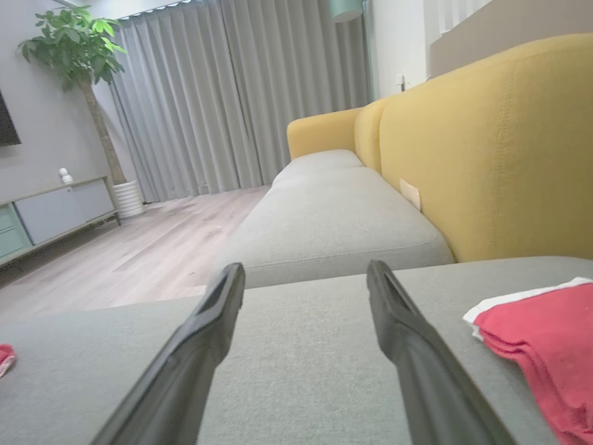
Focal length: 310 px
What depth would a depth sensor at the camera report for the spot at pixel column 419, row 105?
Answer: ~884 millimeters.
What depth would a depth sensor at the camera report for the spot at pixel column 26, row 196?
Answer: ~2084 millimeters.
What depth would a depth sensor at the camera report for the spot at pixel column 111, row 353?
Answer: ~359 millimeters.
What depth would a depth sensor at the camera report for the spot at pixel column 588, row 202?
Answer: ~493 millimeters.
